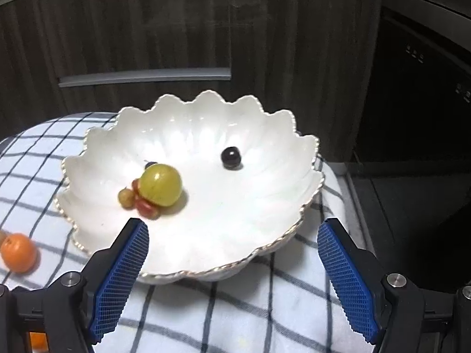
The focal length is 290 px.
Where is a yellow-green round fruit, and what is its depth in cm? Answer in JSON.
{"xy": [160, 184], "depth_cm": 29.1}
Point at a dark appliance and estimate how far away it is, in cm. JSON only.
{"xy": [469, 124], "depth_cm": 32.8}
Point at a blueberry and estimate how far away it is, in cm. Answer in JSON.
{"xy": [230, 155], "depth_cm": 35.7}
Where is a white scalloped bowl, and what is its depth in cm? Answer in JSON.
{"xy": [243, 213], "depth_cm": 30.7}
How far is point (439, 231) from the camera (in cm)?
40.2
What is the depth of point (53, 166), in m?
0.383
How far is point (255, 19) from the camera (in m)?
0.701
